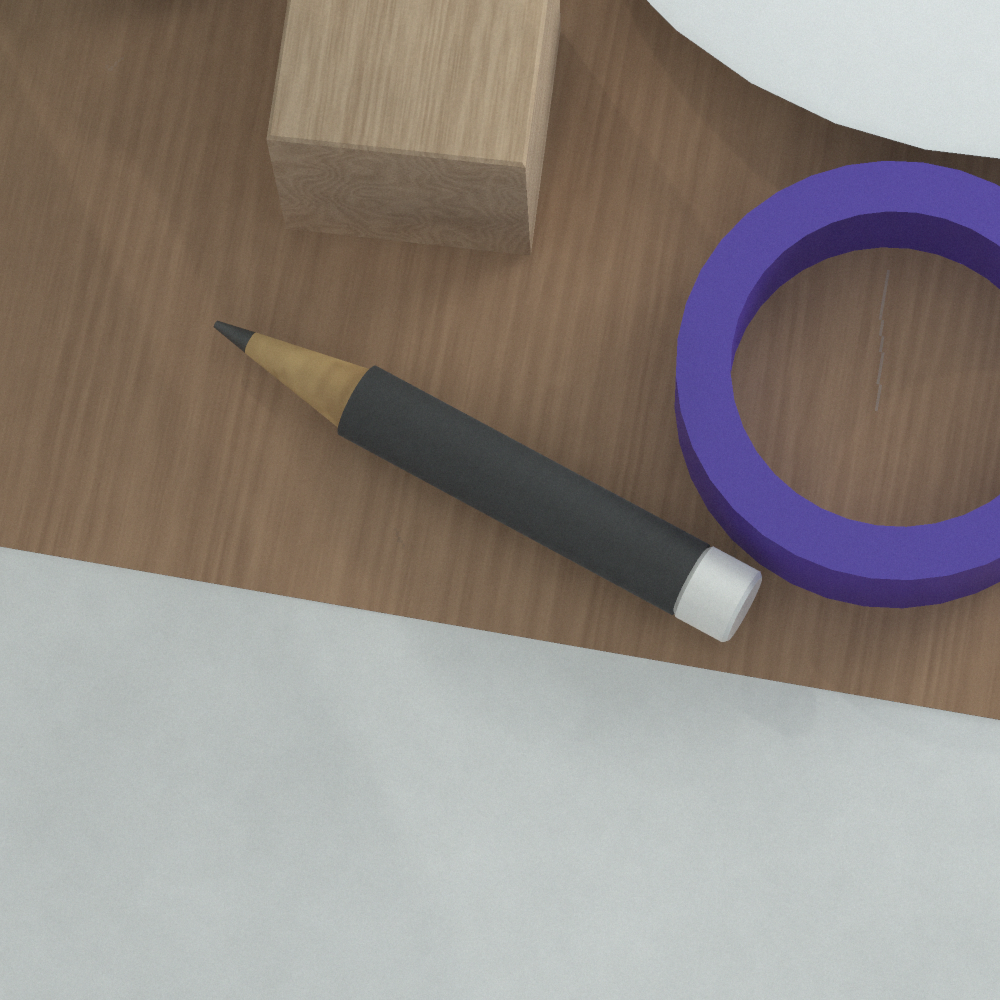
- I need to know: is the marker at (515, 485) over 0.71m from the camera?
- Yes
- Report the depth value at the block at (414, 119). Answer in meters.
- It's about 0.931m away.
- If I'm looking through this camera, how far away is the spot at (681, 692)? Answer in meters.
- Roughly 0.951m.
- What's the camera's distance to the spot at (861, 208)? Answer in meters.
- Close to 0.958m.
